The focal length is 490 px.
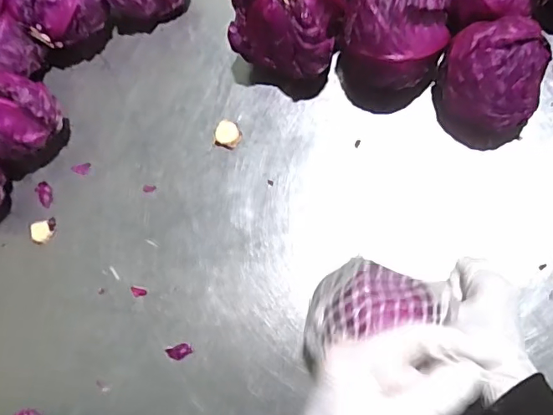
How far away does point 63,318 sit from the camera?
1.862 feet

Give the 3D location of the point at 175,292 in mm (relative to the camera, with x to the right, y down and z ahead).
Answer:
(-112, 97, 554)

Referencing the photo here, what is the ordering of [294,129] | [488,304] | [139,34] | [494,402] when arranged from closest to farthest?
[494,402] < [488,304] < [294,129] < [139,34]

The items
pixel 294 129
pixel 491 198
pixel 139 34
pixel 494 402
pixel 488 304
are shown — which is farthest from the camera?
pixel 139 34

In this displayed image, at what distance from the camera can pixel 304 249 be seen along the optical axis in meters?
0.535

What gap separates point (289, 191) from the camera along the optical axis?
557 mm

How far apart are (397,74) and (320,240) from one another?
188 mm

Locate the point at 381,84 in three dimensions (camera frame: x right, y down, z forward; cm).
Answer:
(11.0, -12.5, 50.6)

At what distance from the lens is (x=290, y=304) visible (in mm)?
524

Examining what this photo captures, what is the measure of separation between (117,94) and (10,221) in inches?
7.77

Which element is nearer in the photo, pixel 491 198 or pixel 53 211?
pixel 491 198

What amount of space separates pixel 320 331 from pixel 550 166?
30.8cm

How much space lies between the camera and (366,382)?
0.249 metres

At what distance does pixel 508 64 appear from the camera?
454mm

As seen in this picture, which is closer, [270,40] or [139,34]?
[270,40]

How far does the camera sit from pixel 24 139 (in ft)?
1.861

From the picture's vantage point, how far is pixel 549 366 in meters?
0.469

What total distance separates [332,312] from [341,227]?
0.443 feet

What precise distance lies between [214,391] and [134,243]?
0.629 ft

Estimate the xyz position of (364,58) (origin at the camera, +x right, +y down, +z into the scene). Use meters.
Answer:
(0.089, -0.146, 0.492)

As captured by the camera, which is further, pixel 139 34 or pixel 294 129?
pixel 139 34

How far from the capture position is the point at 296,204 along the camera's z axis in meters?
0.551

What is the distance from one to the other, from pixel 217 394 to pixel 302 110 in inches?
13.04
